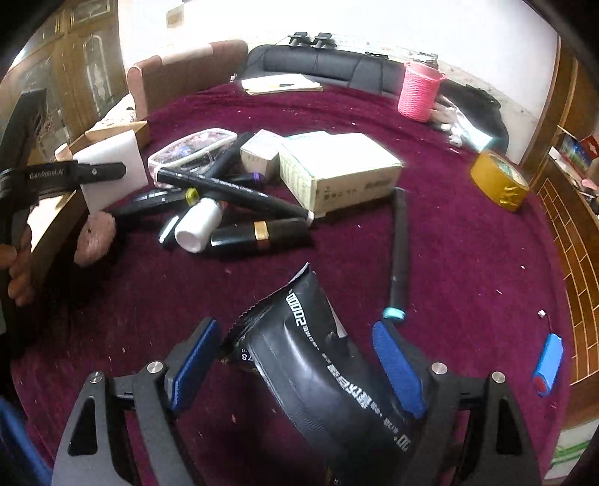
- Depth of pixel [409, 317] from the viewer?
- 142 mm
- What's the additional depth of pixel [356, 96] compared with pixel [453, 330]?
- 320 mm
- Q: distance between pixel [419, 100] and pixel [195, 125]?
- 463 mm
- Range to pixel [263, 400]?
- 110 mm
